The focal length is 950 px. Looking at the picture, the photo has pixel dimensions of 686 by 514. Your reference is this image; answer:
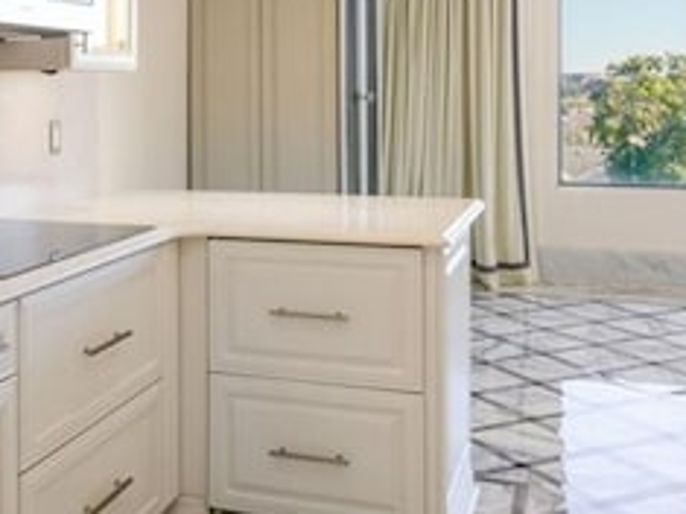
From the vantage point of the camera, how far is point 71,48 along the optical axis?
8.82 ft

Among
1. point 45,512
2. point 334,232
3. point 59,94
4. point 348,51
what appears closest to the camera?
point 45,512

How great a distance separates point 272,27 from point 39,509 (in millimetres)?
2653

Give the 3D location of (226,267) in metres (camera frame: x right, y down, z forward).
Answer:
(-0.33, 0.02, 2.62)

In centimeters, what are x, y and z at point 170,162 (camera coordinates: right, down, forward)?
(-76, -42, 412)

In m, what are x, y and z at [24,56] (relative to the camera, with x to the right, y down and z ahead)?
(-0.95, -0.59, 2.68)

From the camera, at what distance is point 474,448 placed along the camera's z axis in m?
3.59

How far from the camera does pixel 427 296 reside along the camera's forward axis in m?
2.51

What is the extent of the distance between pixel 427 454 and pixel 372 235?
0.57 m

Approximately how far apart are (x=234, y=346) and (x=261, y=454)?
30 centimetres

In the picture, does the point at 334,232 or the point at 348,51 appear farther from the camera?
the point at 348,51

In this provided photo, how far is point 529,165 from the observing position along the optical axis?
21.3ft

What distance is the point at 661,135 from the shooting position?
253 inches

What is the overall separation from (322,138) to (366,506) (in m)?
1.93

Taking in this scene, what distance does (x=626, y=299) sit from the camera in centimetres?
621

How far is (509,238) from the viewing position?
6.43 metres

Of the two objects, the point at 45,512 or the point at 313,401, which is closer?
the point at 45,512

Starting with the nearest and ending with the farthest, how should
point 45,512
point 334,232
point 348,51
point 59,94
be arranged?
point 45,512 → point 334,232 → point 59,94 → point 348,51

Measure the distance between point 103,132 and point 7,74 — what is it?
0.69 m

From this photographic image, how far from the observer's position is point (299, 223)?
267 cm

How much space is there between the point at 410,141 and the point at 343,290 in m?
4.06

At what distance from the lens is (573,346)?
506 centimetres

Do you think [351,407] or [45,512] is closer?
[45,512]
